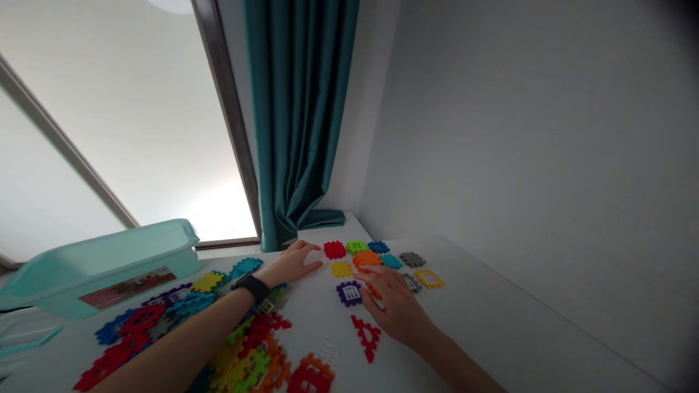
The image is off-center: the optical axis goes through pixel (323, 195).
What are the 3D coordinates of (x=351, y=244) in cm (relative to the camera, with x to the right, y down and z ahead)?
(8.2, 19.1, 49.8)

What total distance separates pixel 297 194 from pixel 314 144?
338mm

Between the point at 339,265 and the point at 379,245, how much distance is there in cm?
15.5

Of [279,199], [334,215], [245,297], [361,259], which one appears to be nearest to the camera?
[245,297]

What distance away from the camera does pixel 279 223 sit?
1.040 m

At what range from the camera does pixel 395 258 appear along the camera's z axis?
471mm

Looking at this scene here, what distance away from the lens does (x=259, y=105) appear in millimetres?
642

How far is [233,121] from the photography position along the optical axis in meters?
0.782

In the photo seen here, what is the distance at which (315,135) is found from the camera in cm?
71.2

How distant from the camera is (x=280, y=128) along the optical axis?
2.299 ft

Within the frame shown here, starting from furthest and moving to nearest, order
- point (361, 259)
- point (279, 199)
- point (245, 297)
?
point (279, 199), point (361, 259), point (245, 297)

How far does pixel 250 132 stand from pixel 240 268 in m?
0.766

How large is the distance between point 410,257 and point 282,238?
0.821m

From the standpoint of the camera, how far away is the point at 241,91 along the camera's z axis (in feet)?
2.358

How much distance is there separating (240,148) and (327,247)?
77.1cm

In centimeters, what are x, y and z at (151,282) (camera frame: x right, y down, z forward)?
(-36.4, 24.5, 36.2)

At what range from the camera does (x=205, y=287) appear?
1.203 ft

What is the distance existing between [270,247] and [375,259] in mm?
866

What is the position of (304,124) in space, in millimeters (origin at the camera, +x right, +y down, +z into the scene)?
(-82, -414, 740)

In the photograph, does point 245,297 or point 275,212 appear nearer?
point 245,297

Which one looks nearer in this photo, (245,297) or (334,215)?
(245,297)

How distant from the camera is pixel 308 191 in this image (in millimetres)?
1070
